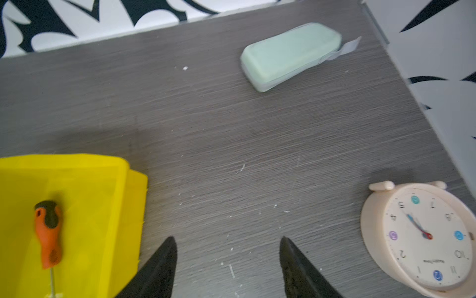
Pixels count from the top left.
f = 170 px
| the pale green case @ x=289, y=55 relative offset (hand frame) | Right 0.10 meters, up 0.09 meters, forward 0.24 meters |
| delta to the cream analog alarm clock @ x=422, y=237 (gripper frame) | Right 0.24 meters, down 0.09 meters, forward 0.07 meters |
